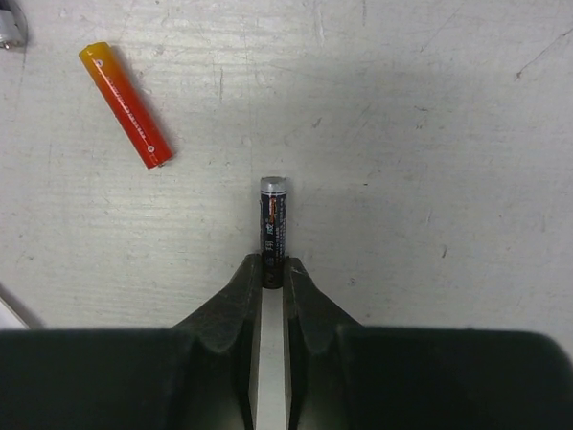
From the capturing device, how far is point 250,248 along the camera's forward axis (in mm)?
149

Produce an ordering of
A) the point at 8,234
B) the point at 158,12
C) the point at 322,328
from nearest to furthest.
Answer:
the point at 322,328 → the point at 158,12 → the point at 8,234

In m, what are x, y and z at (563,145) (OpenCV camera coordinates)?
(0.100, -0.025, 0.136)

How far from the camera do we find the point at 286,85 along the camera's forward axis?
0.13 metres

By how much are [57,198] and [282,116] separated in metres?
0.09

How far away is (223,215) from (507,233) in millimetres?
110

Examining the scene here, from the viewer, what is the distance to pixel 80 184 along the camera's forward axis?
0.14 m

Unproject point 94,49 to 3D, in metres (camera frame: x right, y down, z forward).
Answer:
(-0.062, -0.053, 0.119)

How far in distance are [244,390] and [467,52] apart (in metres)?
0.13

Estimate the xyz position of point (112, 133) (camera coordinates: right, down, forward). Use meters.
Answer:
(-0.063, -0.030, 0.135)

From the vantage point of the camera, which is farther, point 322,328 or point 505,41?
point 505,41

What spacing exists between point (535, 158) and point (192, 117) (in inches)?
4.93

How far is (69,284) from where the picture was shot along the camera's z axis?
15.4 centimetres

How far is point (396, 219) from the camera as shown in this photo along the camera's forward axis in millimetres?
145

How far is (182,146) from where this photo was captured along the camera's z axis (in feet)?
0.45

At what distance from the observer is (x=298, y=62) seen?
12.8cm

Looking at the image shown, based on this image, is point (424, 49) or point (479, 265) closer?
point (424, 49)

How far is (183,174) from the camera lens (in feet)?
0.46

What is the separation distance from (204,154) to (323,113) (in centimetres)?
4.5

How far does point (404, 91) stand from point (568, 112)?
0.06 m

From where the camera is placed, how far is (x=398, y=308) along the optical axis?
157 mm

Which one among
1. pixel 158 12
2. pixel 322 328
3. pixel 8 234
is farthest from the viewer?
pixel 8 234

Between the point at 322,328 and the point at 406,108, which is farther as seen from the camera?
the point at 406,108
